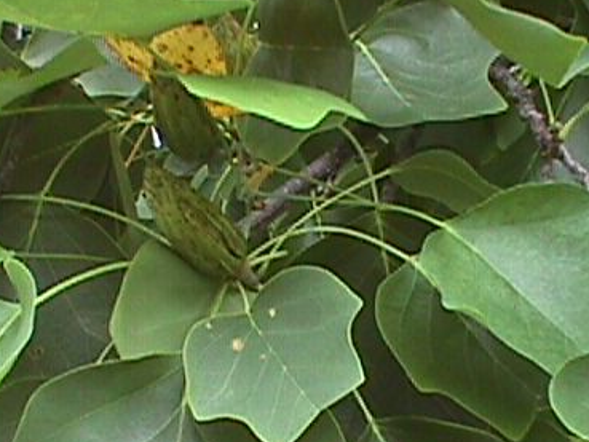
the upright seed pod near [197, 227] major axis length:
6 centimetres
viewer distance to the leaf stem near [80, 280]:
71 centimetres
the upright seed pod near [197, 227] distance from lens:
69 centimetres
